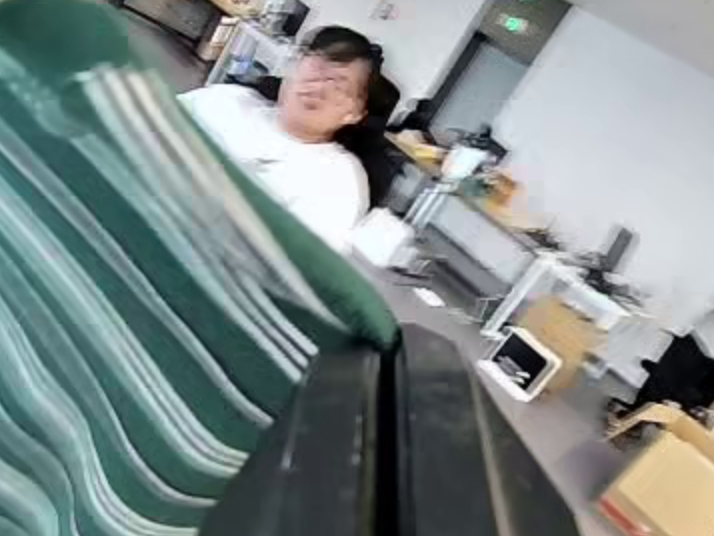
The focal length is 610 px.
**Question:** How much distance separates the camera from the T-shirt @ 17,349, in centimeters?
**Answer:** Somewhere near 12.5 cm.

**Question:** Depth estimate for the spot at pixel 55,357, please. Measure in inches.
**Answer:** 4.7 in, roughly.

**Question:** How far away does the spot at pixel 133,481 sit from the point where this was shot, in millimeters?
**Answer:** About 115 mm.

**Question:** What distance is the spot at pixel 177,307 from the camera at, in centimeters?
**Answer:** I'd say 10.1 cm.

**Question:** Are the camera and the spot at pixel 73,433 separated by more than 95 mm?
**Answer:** yes

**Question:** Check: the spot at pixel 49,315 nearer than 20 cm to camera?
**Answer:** yes

